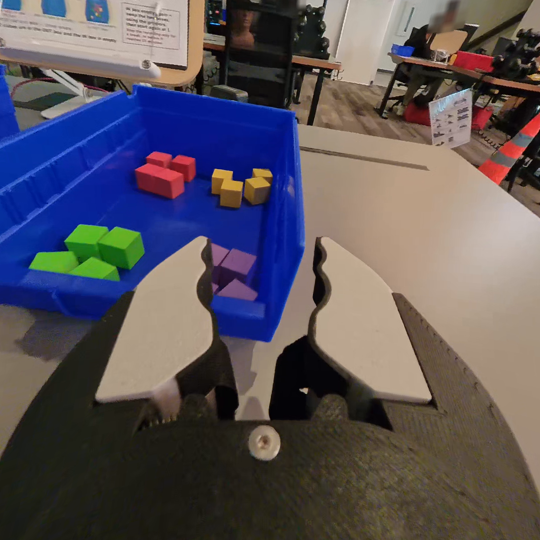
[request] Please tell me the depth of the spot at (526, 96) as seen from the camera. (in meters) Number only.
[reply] 2.095
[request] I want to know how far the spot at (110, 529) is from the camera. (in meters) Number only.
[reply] 0.042
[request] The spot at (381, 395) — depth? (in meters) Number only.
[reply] 0.064
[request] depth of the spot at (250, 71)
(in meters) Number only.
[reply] 1.849
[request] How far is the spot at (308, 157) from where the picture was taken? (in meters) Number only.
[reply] 0.507
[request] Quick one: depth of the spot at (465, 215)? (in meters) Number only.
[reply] 0.429
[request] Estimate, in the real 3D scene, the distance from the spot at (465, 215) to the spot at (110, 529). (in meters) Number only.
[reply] 0.526
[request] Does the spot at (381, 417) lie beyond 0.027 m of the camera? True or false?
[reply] true
